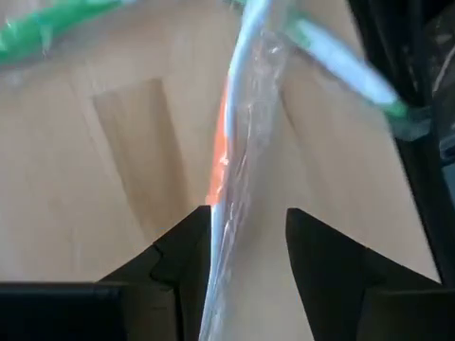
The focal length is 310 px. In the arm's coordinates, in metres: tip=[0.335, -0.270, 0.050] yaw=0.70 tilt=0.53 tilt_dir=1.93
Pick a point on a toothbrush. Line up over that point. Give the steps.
Toothbrush: at (25, 37)
Going straight down, the gripper lands at: (228, 225)
Offset right in the picture: about -0.090 m
Offset up in the picture: about 0.078 m
Picture right, in the arm's axes = (cos(yaw), sin(yaw)) = (cos(0.70), sin(0.70)) = (0.765, 0.644)
Picture up, in the arm's axes = (-sin(yaw), cos(yaw)) = (-0.644, 0.765)
Move = offset right * picture right + offset up * picture up = -0.090 * (0.765, 0.644) + 0.078 * (-0.644, 0.765) = (-0.119, 0.002) m
Target = tip + move = (0.335, -0.270) + (-0.119, 0.002) = (0.216, -0.268) m
Length of the move = sqrt((-0.119)^2 + 0.002^2) = 0.119 m
Lined up before the move (within 0.02 m)? 0.119 >= 0.02, so no
